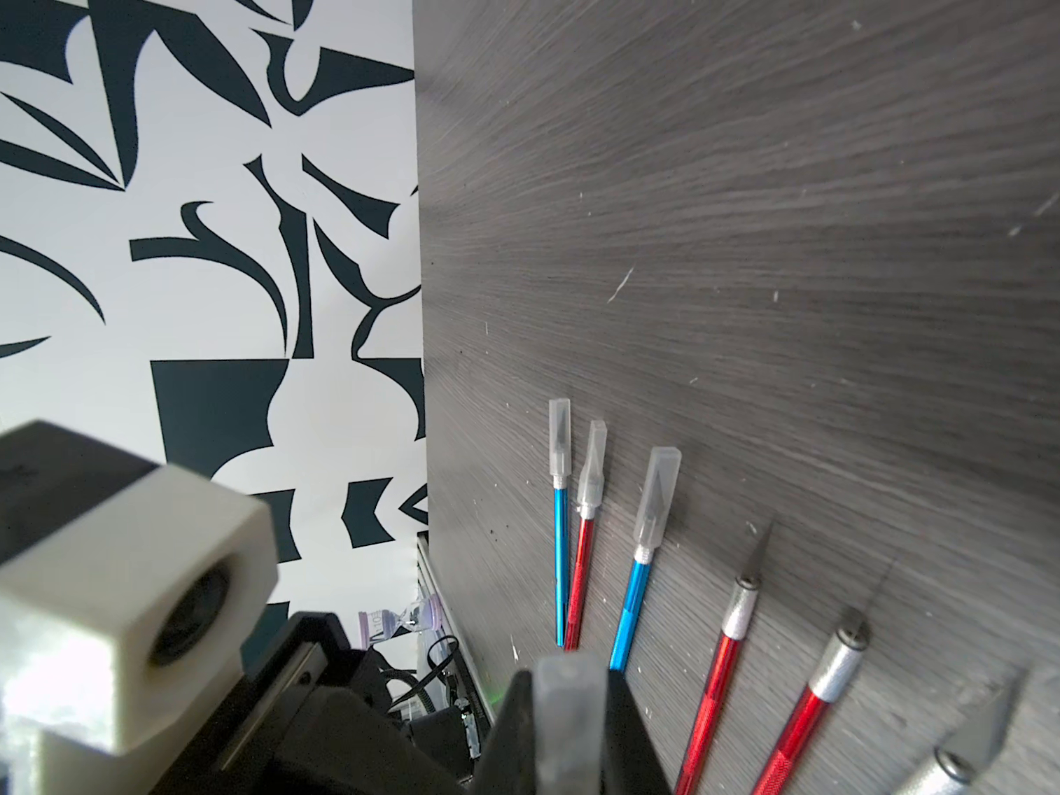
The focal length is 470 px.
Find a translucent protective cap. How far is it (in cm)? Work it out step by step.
Pixel: (591, 474)
Endpoints: (588, 509), (598, 421)
Apparent size = sqrt((598 - 588)**2 + (509 - 421)**2) = 89 px
Real size ~ 4.2 cm
Distance = focal length * real size / apparent size = 470 * 4.2 / 89 = 22.2 cm
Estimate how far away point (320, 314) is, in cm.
58.3
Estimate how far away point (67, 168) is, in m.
0.456
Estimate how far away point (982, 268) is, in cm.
9.9
